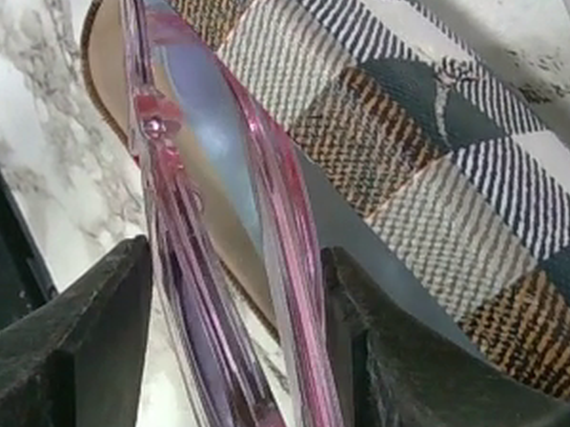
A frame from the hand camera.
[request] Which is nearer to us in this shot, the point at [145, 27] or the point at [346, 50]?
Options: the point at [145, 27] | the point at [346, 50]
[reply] the point at [346, 50]
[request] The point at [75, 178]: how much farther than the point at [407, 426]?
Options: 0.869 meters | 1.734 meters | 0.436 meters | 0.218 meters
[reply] 0.218 meters
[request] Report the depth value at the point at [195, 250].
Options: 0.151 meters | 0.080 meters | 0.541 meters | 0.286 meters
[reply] 0.151 meters
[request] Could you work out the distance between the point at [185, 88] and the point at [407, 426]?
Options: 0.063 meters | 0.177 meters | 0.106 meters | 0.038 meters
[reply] 0.106 meters
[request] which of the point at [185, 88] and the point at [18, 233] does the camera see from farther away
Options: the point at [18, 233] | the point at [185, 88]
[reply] the point at [18, 233]
